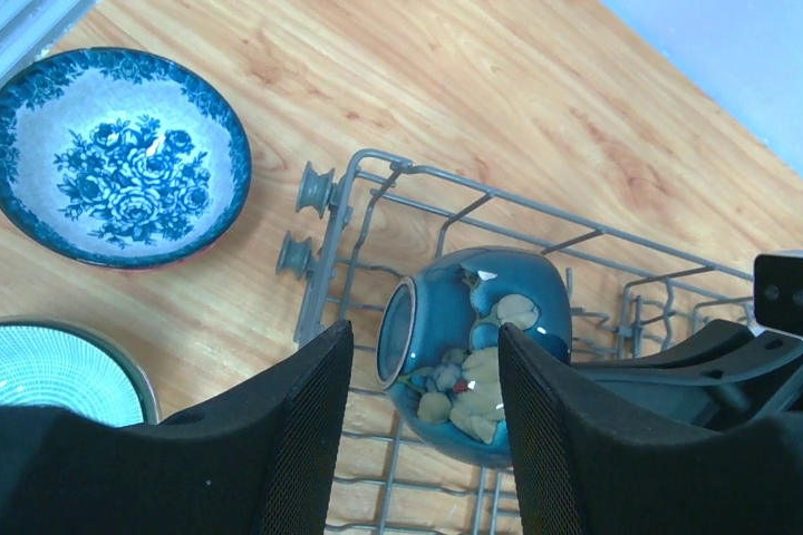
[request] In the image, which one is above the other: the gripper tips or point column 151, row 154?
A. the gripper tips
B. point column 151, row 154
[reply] B
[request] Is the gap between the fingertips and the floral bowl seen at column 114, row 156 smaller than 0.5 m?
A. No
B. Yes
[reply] B
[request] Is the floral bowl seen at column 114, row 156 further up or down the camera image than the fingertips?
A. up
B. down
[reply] A
